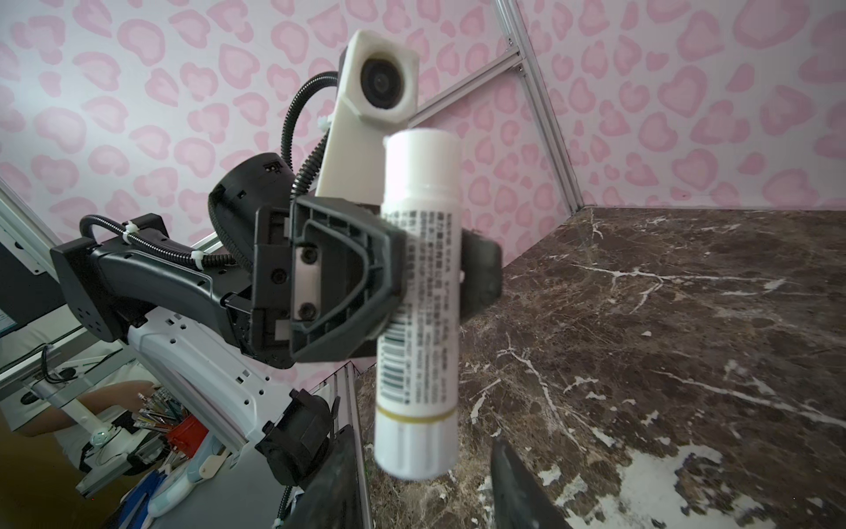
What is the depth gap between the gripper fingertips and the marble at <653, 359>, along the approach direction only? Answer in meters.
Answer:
approx. 0.203 meters
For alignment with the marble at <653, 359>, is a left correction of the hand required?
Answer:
nope
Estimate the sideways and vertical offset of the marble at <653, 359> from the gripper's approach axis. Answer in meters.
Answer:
right: 0.280 meters; down: 0.164 meters
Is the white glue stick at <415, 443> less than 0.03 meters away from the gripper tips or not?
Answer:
yep
